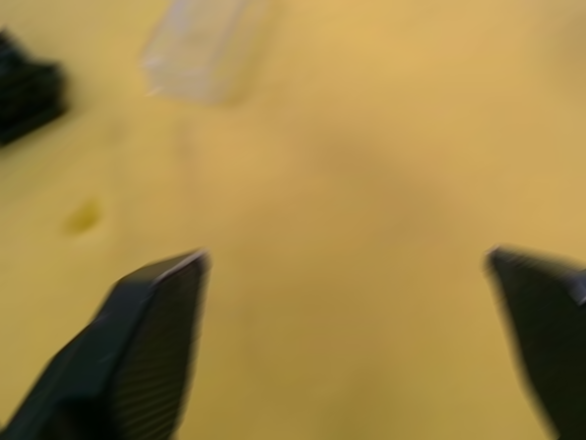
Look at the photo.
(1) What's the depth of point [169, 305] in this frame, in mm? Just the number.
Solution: 78
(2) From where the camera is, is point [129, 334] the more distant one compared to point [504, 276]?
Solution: nope
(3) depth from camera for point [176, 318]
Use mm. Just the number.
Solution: 82
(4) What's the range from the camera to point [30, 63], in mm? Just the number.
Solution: 183
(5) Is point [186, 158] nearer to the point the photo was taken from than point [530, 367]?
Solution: nope
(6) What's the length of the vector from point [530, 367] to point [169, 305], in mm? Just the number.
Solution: 72
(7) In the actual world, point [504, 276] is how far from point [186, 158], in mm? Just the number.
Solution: 134
